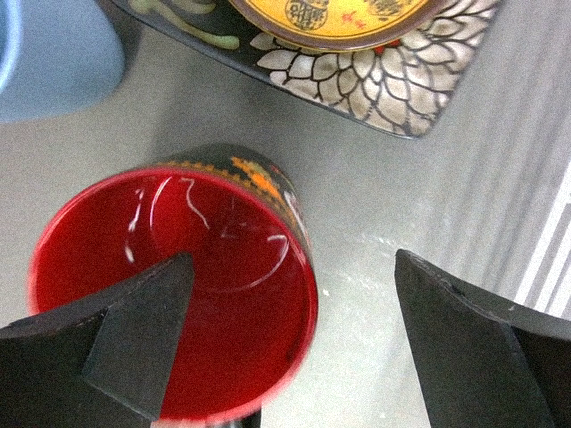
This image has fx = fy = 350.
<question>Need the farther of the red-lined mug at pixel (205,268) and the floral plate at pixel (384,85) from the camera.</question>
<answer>red-lined mug</answer>
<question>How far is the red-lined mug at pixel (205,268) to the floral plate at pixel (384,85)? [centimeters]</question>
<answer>15.3</answer>
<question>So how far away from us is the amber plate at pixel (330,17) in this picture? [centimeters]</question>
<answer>18.5</answer>
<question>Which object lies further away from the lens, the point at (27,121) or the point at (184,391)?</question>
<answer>point at (27,121)</answer>
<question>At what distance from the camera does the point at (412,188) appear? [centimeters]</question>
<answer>22.6</answer>
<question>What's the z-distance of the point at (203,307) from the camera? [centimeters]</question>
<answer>20.7</answer>
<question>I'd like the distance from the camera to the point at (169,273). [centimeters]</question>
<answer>12.3</answer>
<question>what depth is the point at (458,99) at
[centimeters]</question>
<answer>21.1</answer>
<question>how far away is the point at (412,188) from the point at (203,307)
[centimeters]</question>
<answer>15.1</answer>
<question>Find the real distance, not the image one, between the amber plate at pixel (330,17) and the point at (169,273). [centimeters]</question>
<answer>15.4</answer>
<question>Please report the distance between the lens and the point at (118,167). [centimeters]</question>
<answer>22.1</answer>
